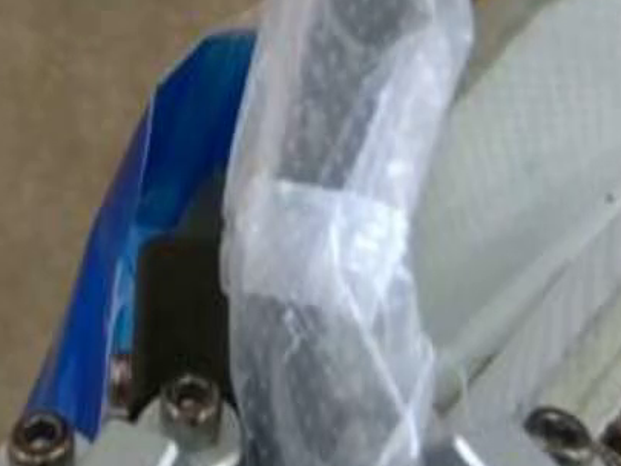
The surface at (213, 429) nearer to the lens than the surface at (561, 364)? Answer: yep
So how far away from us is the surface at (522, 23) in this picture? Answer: Looks like 16.2 cm.
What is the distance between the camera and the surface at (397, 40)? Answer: Approximately 9.9 cm.
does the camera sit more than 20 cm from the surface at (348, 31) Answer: nope
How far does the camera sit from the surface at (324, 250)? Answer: Depth: 9.6 cm.
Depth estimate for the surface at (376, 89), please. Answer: 9.8 cm, roughly.
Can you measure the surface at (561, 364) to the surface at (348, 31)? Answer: About 7.6 cm, straight-line.
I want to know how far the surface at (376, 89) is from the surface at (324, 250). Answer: Best guess: 1.7 cm.
